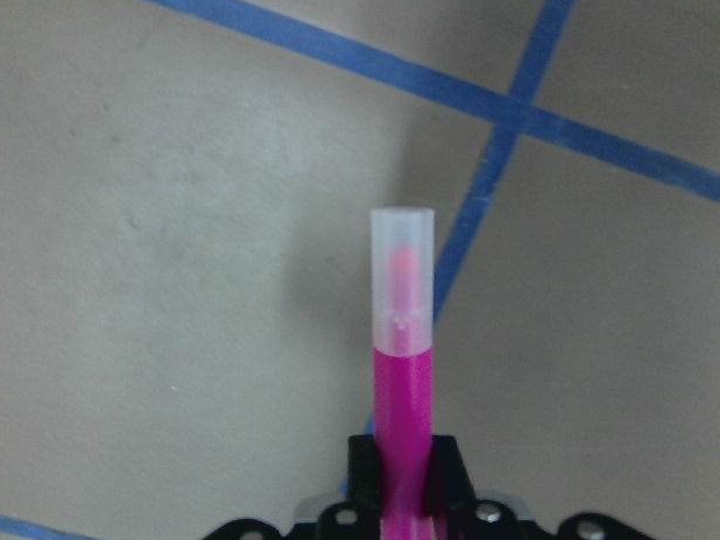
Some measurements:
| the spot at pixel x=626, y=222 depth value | 20.9 cm. |
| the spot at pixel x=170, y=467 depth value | 23.6 cm. |
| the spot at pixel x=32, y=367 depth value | 22.0 cm. |
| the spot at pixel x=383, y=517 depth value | 11.3 cm. |
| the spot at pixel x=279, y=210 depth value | 20.4 cm. |
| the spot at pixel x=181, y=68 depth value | 18.8 cm. |
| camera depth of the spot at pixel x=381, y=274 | 14.0 cm. |
